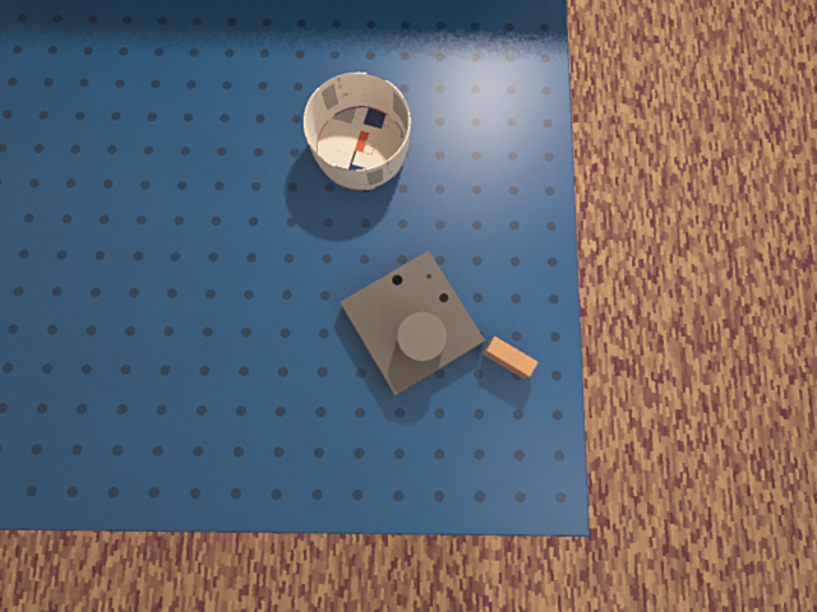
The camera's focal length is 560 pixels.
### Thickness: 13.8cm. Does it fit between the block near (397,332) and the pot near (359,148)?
Nope.

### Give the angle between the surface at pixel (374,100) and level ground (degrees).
Approximately 84 degrees.

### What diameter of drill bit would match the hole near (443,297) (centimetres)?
Approximately 1.0cm.

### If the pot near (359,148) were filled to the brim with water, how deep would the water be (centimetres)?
Approximately 6.0cm.

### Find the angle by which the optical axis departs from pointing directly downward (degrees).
Approximately 10 degrees.

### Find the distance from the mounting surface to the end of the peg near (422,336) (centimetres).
Approximately 3.1cm.

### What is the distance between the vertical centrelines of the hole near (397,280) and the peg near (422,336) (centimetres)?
Approximately 6.8cm.

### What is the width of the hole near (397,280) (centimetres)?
Approximately 1.2cm.

